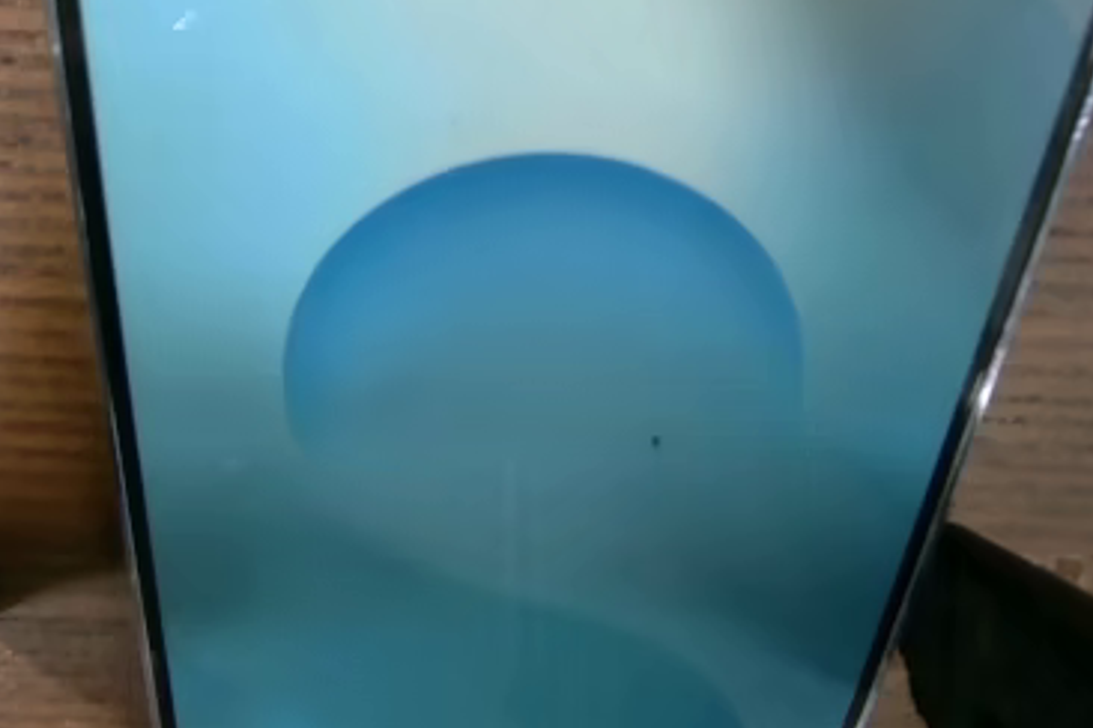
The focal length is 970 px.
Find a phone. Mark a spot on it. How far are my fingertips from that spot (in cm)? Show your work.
Where the fingertips would meet: pixel (439, 578), depth: about 9.5 cm
Phone: pixel (589, 37), depth: about 6.5 cm
Forward = object depth - fingertip depth = 6.5 - 9.5 = -3.0 cm
Right of the fingertips: about 1.0 cm
Down from the fingertips: about -4.7 cm
Distance = sqrt(forward^2 + right^2 + down^2) = sqrt((-3.0)^2 + 1.0^2 + (-4.7)^2) = 5.7 cm
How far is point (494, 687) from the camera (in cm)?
9.3
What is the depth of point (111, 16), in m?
0.07
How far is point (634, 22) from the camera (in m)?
0.07
